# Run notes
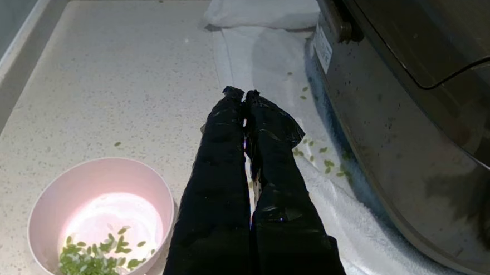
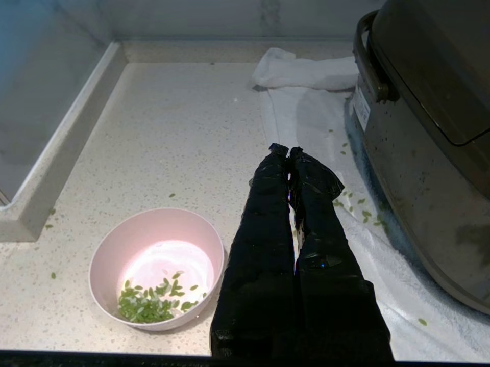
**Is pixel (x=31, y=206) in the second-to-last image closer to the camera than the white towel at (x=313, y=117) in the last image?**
yep

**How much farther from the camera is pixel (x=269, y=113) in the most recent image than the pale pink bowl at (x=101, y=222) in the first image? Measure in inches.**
7.6 inches

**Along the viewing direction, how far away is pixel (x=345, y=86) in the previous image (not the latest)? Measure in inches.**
13.8 inches

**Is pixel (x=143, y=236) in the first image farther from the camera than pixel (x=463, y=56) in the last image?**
yep

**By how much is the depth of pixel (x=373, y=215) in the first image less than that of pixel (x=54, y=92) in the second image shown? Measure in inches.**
2.9 inches

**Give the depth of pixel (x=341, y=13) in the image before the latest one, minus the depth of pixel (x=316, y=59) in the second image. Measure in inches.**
-10.5 inches

